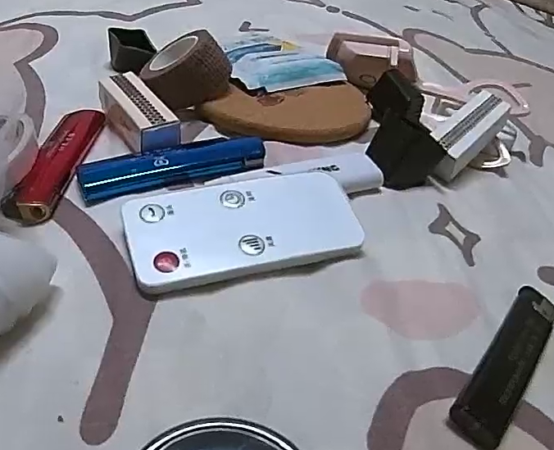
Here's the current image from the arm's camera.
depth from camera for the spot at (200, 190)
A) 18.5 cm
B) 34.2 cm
A

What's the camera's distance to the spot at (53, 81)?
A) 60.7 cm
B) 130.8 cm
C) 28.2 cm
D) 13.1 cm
C

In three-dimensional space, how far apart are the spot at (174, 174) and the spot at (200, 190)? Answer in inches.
1.0 in.

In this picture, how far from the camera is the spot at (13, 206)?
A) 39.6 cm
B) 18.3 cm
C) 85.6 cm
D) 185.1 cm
B

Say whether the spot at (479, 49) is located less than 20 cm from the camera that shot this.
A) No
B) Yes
A

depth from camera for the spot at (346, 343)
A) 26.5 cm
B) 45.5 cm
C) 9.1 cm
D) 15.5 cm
D

